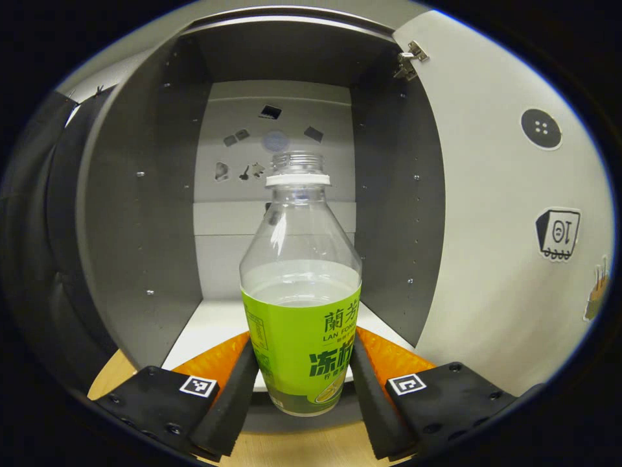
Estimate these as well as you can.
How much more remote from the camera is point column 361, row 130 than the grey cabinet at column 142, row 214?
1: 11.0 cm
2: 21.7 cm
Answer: 2
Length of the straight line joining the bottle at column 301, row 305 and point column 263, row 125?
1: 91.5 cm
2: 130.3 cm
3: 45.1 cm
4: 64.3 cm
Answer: 3
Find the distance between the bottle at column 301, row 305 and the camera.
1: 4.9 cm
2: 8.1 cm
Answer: 2
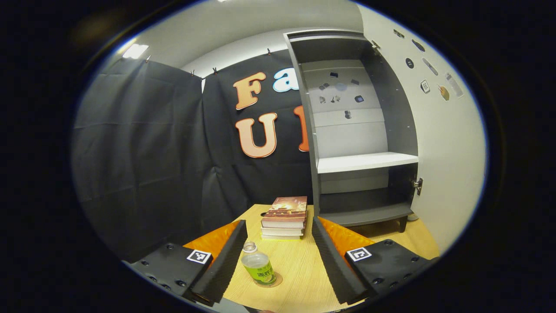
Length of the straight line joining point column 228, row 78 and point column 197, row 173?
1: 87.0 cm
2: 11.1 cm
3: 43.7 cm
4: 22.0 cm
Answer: 1
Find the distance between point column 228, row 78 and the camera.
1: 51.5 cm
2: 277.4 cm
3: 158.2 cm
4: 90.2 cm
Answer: 4
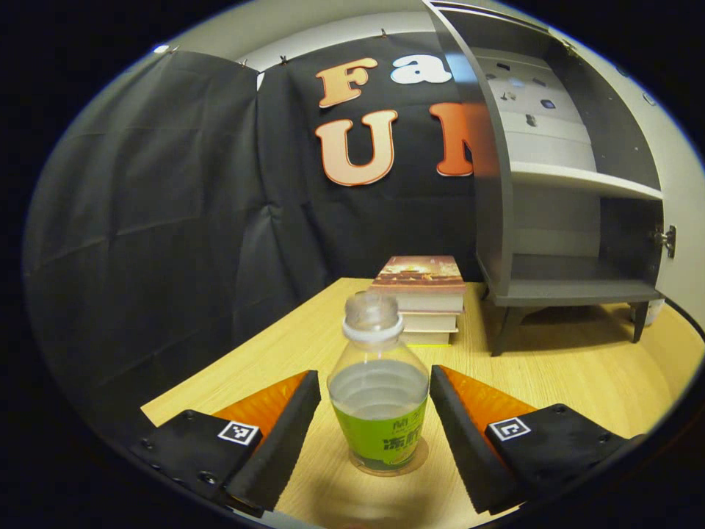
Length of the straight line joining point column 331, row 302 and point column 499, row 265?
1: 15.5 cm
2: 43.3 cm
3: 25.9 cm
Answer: 2
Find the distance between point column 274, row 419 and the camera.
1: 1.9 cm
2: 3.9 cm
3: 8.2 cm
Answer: 3
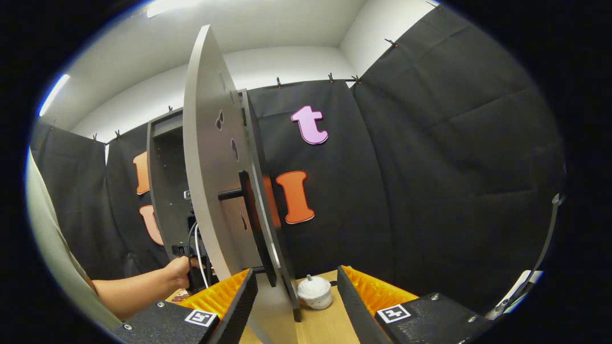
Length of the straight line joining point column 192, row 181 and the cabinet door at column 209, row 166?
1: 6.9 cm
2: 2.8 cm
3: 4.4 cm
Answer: 2
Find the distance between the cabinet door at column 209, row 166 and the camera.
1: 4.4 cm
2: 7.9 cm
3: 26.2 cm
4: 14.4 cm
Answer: 4
